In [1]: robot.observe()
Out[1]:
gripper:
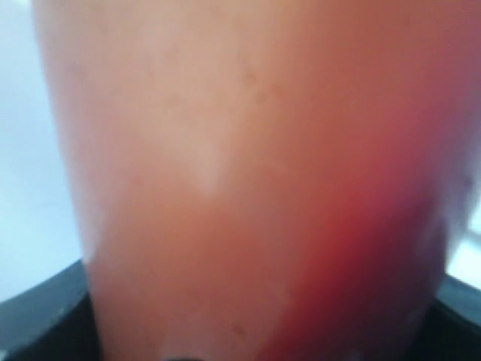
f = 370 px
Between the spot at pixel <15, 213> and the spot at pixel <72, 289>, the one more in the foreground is the spot at pixel <72, 289>.
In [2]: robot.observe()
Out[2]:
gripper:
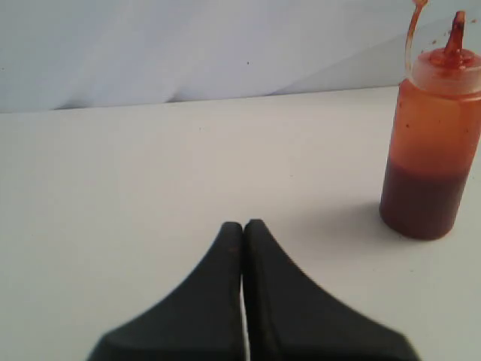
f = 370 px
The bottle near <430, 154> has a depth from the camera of 32.0 centimetres.
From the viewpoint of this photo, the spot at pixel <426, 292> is 31.7 centimetres away.
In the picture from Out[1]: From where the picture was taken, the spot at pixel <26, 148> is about 40.6 centimetres away.
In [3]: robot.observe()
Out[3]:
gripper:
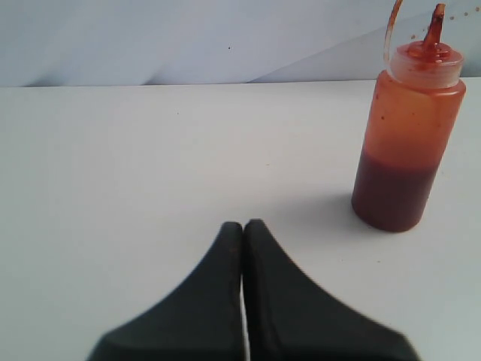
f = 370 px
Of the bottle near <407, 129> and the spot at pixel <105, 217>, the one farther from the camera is the spot at pixel <105, 217>.
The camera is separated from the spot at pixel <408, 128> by 31.5 centimetres.
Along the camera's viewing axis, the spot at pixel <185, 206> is 40.8 centimetres out.
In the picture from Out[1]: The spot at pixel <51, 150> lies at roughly 41.7 centimetres from the camera.
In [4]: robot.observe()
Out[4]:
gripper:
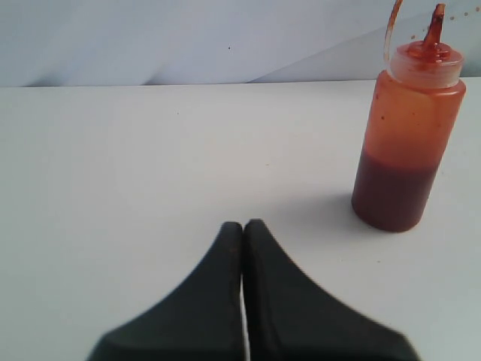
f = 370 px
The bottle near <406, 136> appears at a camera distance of 31.9 centimetres.
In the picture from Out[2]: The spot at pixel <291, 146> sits 54.3 centimetres from the camera.
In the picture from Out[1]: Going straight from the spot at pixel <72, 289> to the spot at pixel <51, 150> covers 38.6 centimetres.
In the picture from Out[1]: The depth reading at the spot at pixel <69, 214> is 41.9 centimetres.
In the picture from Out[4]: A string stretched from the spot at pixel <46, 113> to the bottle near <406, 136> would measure 53.2 centimetres.
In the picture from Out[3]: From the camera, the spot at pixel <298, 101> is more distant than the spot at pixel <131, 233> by 26.2 centimetres.
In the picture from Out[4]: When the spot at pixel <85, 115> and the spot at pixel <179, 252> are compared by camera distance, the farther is the spot at pixel <85, 115>.
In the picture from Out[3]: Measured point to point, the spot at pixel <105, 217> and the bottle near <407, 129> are 30.7 centimetres apart.
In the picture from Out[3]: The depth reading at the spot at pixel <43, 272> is 33.4 centimetres.
